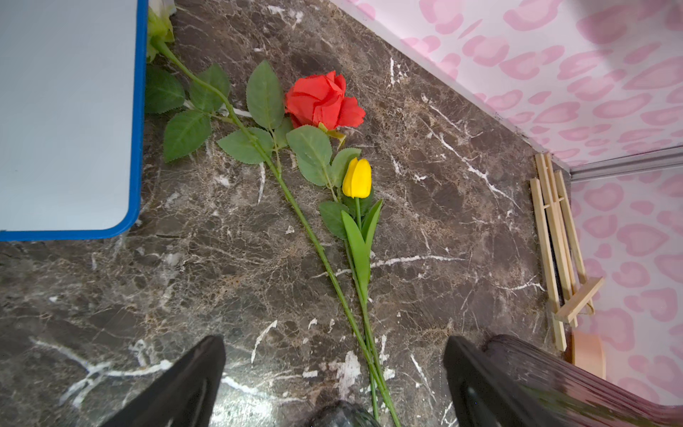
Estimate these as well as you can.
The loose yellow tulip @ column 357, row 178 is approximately three centimetres in width.
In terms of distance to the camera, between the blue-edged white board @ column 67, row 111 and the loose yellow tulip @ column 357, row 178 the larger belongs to the loose yellow tulip.
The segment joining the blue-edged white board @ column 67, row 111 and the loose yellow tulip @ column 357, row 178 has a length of twenty-four centimetres.
